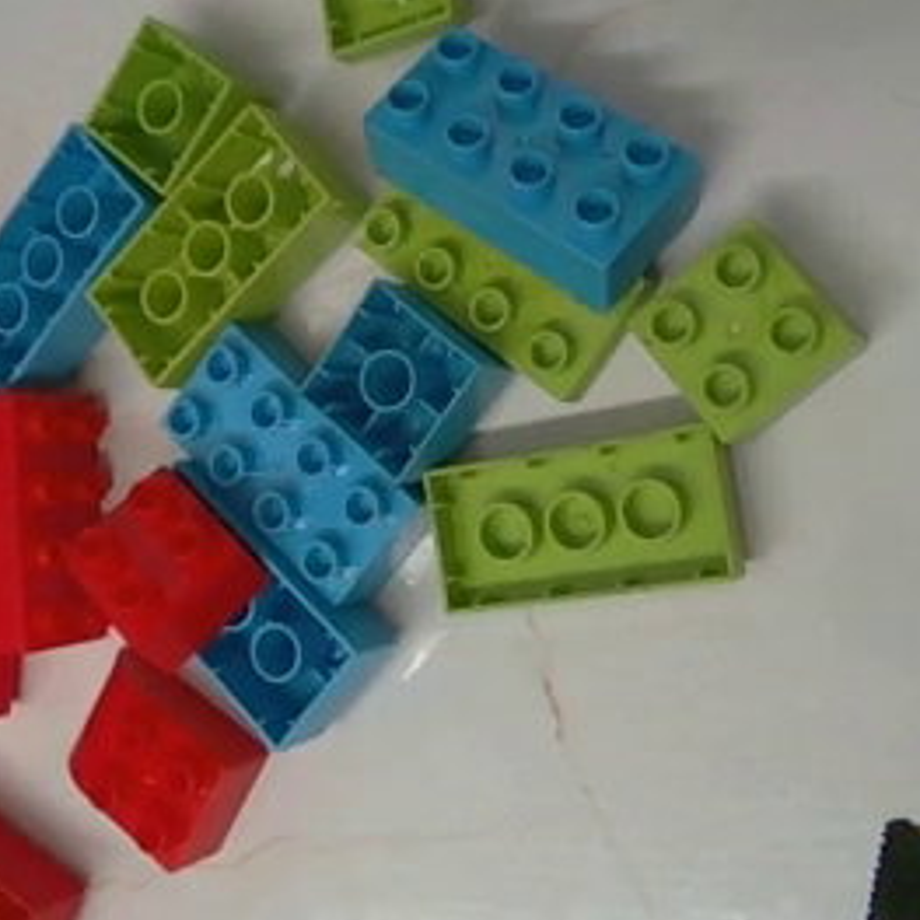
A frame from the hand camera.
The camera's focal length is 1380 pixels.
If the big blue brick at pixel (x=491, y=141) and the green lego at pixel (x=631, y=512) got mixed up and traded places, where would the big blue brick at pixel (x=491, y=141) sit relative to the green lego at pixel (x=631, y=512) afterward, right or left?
right
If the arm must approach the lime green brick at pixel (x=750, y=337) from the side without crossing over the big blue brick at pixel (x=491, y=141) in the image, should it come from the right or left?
right
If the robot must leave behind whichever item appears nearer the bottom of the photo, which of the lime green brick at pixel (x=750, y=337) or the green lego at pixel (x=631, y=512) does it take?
the lime green brick
